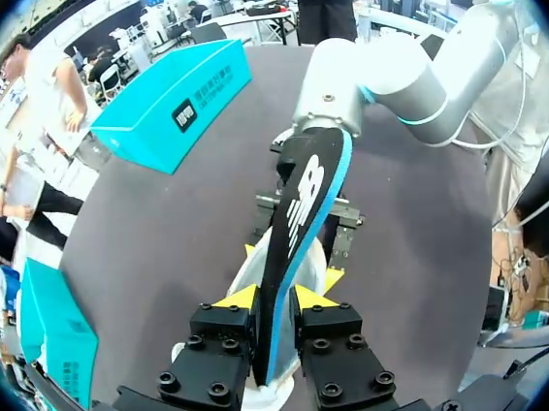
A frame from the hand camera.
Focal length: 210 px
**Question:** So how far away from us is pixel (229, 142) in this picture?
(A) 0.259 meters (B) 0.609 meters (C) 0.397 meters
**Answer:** C

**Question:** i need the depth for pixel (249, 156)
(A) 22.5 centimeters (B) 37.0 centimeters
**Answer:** B

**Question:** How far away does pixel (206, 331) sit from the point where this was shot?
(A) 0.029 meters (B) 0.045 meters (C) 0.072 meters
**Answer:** C

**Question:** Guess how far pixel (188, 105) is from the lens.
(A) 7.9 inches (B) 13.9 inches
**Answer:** B

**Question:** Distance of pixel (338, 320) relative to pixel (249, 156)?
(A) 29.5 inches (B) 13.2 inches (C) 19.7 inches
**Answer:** B

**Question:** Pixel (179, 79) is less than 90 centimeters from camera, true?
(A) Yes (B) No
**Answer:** A

